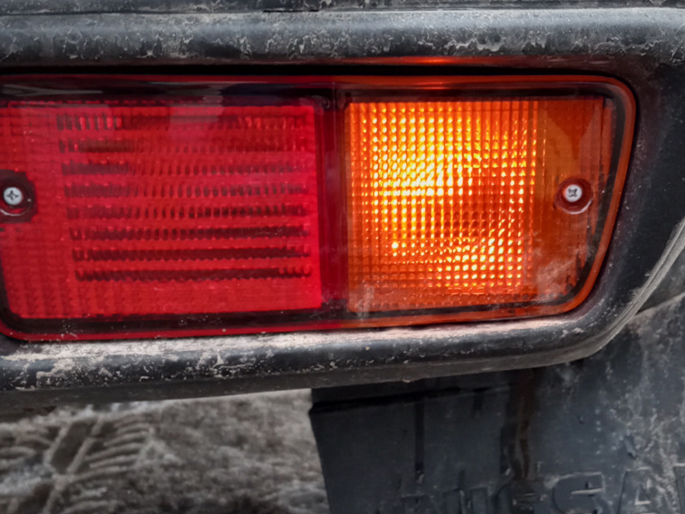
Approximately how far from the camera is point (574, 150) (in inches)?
34.7

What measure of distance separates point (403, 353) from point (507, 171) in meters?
0.19

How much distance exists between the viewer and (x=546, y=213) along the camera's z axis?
90cm

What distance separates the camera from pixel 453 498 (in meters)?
1.24

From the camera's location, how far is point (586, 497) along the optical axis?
4.02ft

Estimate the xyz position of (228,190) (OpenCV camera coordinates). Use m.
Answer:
(-0.09, -0.05, 0.88)

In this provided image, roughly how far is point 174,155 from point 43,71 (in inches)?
4.6

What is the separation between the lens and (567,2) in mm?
829

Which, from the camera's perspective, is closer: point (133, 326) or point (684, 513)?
point (133, 326)

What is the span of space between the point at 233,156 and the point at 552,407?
22.0 inches

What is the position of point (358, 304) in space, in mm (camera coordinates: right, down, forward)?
(15, 43, 924)

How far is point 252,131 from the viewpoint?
2.83 ft

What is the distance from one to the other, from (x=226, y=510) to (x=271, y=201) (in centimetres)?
121

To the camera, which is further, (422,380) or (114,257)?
(422,380)

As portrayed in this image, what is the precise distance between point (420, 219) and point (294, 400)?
1.66 metres

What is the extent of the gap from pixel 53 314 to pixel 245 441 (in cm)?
139

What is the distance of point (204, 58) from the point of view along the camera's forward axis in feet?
2.67

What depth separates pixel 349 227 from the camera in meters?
0.90

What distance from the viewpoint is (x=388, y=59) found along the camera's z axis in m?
0.82

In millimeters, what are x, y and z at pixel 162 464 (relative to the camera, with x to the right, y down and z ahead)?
(-374, 435, 2168)

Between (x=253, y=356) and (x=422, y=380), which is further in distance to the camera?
(x=422, y=380)
